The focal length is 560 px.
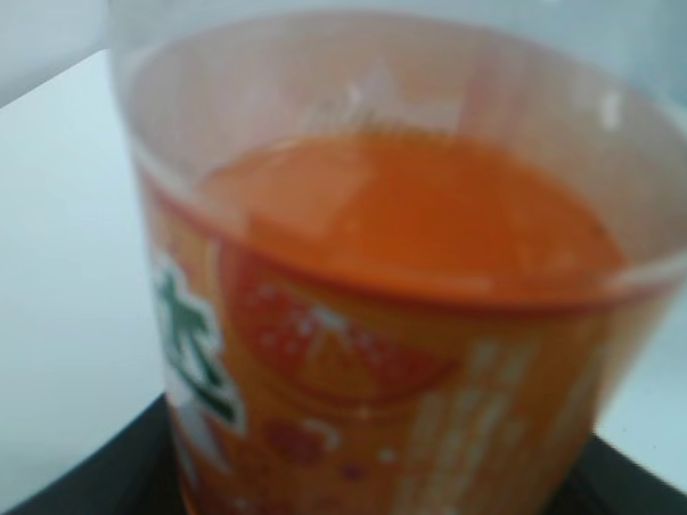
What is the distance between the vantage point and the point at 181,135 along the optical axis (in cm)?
37.3

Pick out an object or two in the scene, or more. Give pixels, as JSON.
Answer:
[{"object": "bottle", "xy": [394, 327]}]

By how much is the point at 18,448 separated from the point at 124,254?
117mm

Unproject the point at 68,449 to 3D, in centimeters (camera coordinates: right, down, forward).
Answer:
(-10.9, 7.6, 22.5)

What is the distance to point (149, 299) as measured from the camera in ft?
0.95

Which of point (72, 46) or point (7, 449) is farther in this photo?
point (72, 46)

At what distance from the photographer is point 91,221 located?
0.33 m

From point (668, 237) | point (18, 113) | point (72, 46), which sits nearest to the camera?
point (668, 237)

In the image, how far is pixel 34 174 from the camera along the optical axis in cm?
36.7

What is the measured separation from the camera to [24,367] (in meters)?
0.25

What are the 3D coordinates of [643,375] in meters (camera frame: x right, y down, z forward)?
(0.139, 0.054, 0.265)

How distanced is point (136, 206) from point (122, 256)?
0.04 metres

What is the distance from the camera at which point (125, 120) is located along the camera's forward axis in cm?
39.7

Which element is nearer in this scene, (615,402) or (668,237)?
(615,402)

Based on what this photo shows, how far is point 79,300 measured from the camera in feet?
0.94

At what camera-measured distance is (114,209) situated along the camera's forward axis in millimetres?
343

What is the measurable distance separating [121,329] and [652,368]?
253 millimetres

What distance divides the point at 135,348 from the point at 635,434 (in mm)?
224
